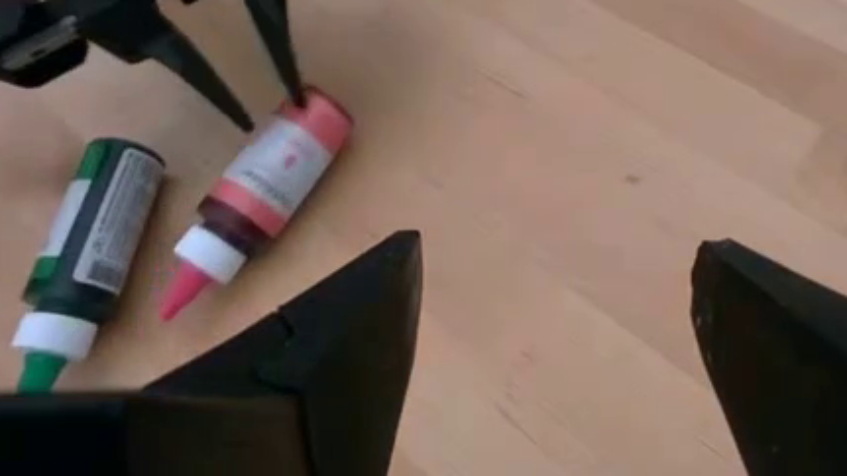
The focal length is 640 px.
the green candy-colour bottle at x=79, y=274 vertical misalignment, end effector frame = Down: 87mm.
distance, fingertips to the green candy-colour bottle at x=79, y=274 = 247mm.
